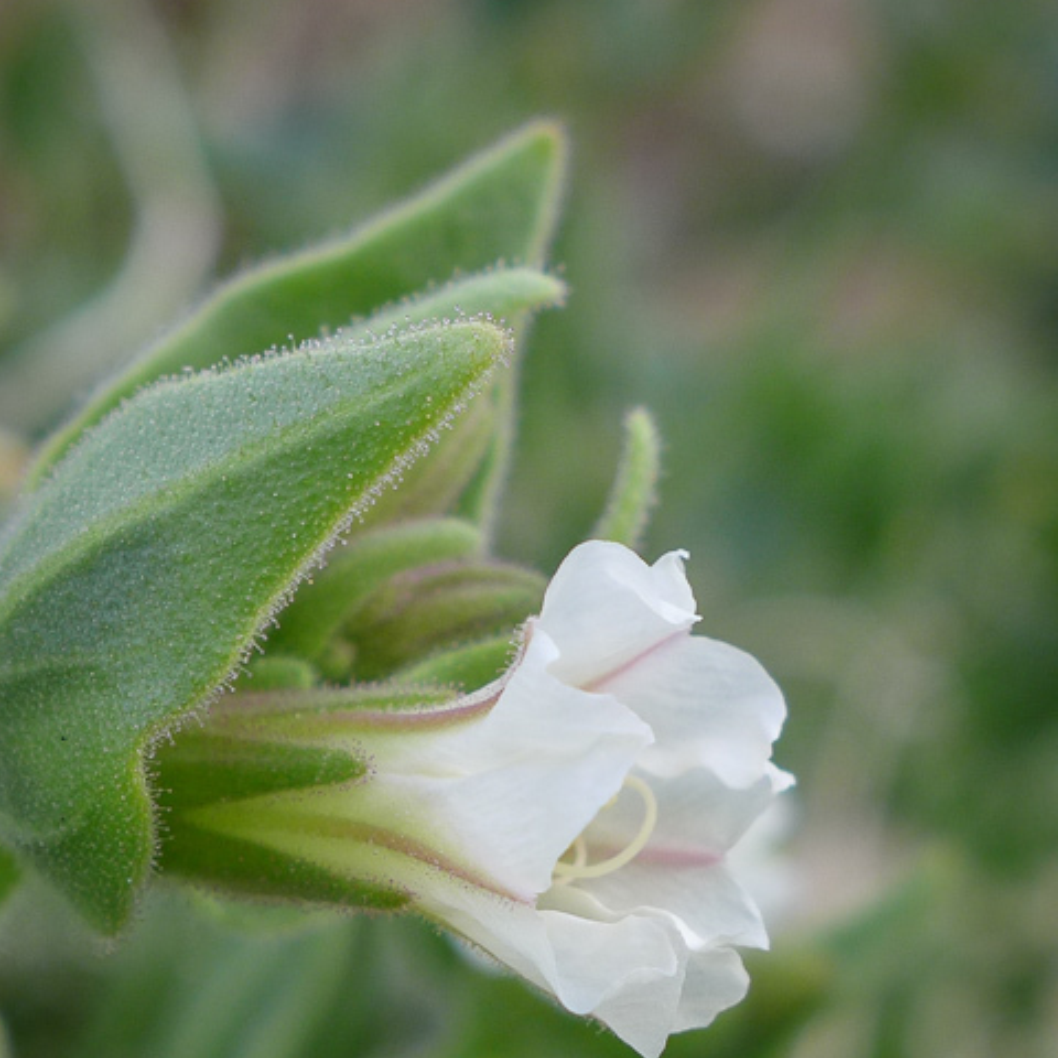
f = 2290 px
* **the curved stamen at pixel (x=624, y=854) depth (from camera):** 2.2 in.
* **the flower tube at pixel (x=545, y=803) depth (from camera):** 2.1 in.
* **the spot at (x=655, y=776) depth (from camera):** 2.3 in.
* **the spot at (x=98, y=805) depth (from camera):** 2.2 in.
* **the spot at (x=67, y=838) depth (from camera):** 2.2 in.
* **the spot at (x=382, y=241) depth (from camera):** 2.7 in.
